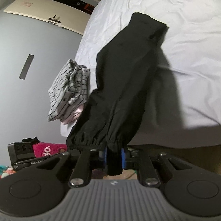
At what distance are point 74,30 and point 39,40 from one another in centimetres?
67.2

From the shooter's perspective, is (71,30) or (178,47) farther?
(71,30)

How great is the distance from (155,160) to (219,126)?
155 millimetres

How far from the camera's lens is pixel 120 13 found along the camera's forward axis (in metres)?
0.510

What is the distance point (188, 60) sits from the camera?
0.198m

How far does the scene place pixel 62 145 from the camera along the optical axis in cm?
138.0

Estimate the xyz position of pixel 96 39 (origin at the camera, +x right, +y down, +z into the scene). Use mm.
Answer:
(-87, -429, 689)

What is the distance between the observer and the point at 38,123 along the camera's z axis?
58.72 inches

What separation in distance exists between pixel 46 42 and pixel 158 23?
2.030 meters

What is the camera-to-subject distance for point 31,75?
1499 millimetres

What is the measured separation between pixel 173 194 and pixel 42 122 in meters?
1.762

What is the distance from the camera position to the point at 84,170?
0.066 meters

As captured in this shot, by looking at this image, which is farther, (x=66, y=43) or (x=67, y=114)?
(x=66, y=43)

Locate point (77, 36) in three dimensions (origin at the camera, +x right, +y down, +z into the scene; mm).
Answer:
(-615, -1373, 2034)

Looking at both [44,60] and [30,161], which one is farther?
[44,60]

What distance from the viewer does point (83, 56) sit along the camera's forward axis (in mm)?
801

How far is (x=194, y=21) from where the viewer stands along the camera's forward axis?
187 millimetres
